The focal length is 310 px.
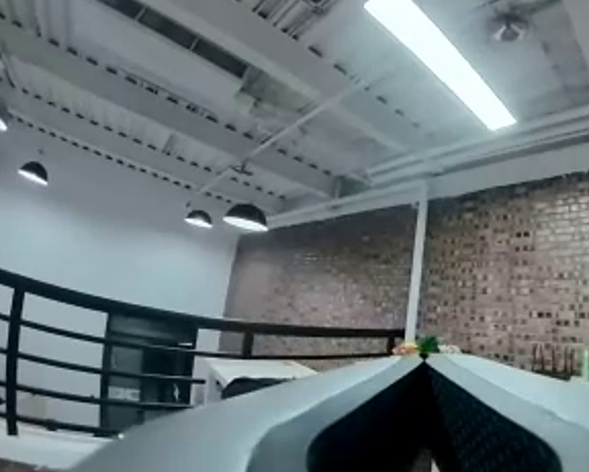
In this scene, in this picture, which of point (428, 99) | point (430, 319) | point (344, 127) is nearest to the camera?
point (428, 99)

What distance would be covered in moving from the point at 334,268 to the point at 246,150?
1.927 m

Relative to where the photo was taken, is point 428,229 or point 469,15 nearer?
point 469,15

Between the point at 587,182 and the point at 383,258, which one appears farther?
the point at 383,258

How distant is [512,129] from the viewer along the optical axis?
6.007 ft

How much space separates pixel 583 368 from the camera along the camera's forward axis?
1.313 meters

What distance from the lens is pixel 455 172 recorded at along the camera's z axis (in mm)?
2827

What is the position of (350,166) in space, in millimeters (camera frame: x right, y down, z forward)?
(657, -854, 3737)

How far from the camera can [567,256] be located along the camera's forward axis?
168.4 cm

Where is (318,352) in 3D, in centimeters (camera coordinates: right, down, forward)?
(25.5, 157.5, 420.5)

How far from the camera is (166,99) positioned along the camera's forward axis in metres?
3.524

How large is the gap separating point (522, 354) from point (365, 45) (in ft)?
8.778

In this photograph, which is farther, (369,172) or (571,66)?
(369,172)

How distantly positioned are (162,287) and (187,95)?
403.4cm

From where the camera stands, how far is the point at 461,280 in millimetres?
2503

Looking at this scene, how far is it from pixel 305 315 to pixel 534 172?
143.01 inches

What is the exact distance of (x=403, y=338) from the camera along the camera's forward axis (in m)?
2.933

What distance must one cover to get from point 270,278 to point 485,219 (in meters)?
4.228

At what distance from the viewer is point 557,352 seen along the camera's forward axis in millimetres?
1623

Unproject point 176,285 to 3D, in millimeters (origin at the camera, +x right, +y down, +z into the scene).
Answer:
(-2170, 893, 6029)

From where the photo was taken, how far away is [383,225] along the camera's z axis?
363.2cm

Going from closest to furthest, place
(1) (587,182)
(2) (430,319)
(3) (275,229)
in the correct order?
(1) (587,182), (2) (430,319), (3) (275,229)

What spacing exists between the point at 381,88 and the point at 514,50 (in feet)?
3.854
